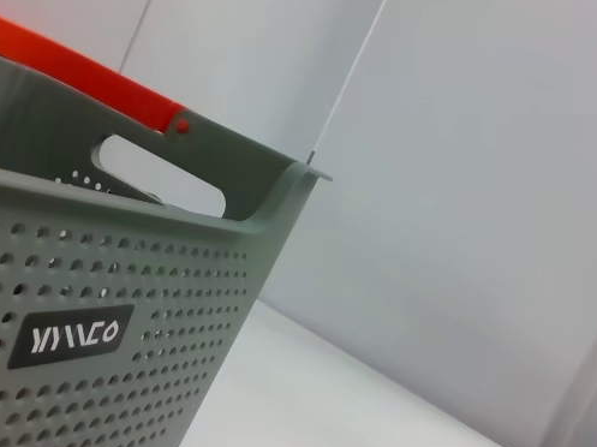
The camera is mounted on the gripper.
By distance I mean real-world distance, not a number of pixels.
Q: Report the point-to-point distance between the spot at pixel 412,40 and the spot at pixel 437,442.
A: 476 millimetres
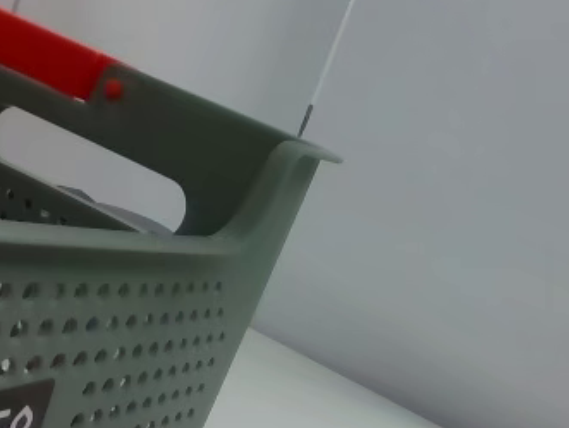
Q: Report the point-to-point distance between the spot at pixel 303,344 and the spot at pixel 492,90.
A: 271 millimetres
